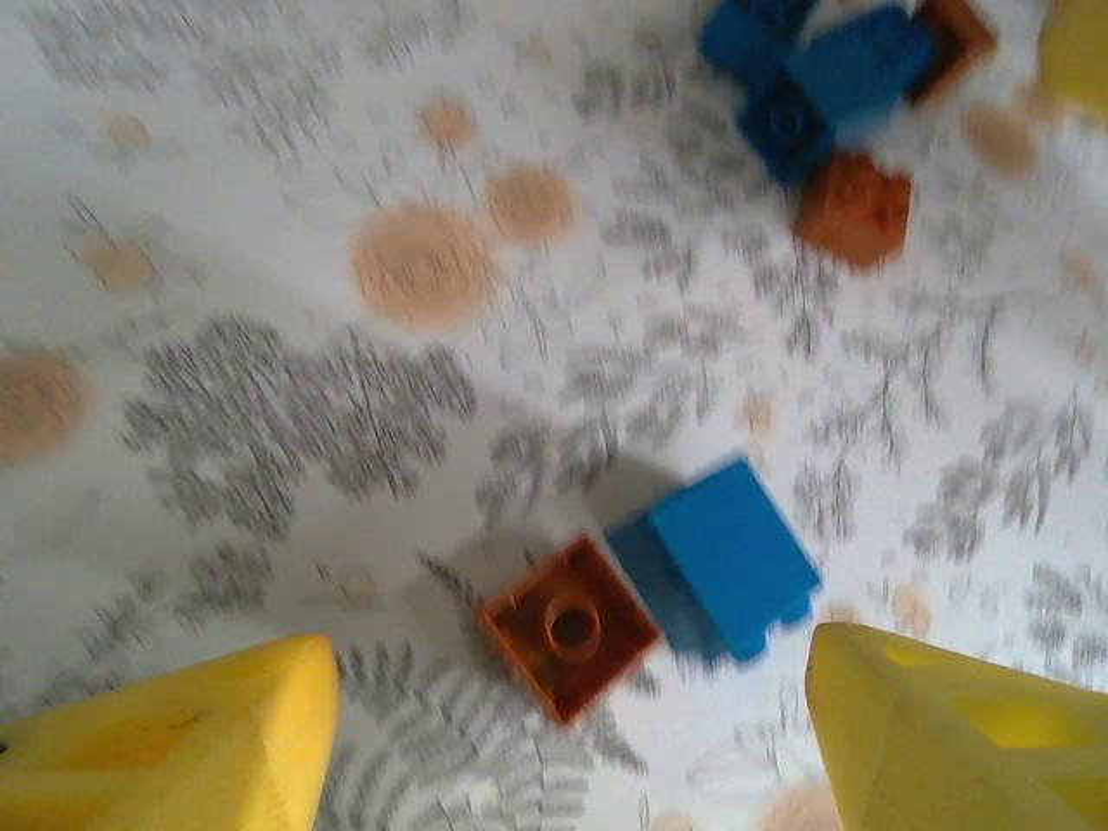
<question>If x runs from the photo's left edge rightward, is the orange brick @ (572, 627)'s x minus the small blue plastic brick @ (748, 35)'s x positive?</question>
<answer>No.</answer>
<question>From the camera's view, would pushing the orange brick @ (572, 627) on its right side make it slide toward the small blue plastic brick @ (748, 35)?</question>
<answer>No.</answer>
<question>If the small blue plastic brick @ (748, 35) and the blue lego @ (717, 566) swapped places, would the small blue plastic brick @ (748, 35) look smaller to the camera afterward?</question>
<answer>No.</answer>
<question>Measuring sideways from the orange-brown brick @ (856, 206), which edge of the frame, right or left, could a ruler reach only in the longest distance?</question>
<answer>Left.</answer>
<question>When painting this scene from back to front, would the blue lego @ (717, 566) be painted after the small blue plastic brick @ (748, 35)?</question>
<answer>Yes.</answer>
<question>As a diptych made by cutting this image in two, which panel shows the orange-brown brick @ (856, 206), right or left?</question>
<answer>Right.</answer>
